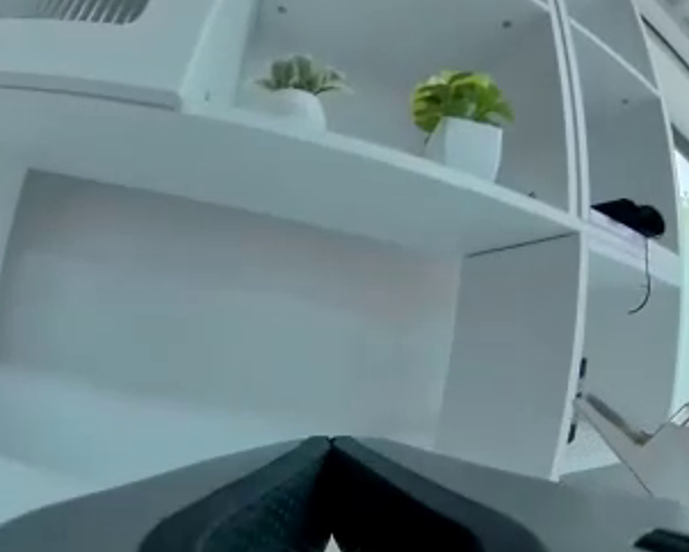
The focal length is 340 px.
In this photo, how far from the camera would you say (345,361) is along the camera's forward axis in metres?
0.58

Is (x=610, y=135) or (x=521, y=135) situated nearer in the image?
(x=521, y=135)

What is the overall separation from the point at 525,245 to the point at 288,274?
0.36 metres

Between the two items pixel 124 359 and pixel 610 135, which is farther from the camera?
pixel 610 135

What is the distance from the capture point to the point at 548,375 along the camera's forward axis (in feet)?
1.12

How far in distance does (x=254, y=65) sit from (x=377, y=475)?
573 mm

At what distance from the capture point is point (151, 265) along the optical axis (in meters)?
0.49

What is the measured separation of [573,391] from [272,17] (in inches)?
25.38

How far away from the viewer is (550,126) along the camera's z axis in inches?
14.42

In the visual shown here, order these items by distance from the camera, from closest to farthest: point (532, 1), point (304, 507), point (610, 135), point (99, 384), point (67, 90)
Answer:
point (304, 507), point (67, 90), point (532, 1), point (99, 384), point (610, 135)

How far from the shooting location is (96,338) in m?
0.46

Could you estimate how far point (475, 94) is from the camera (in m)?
0.32

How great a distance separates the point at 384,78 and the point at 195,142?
0.42 m

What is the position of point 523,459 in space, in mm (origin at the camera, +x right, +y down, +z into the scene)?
(202, 205, 340)

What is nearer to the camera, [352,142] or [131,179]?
[352,142]

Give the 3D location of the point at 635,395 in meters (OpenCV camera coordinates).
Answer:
(0.455, 0.187, 0.439)

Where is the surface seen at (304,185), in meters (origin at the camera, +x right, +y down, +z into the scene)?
(-0.041, -0.093, 0.347)

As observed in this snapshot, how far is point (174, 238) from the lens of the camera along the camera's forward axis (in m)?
0.51

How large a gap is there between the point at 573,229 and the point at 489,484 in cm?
34.6

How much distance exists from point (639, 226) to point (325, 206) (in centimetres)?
39.8

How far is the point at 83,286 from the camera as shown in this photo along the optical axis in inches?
18.03

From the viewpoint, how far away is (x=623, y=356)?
475 mm

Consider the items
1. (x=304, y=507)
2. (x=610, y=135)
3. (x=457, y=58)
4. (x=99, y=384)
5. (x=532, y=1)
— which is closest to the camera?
(x=304, y=507)
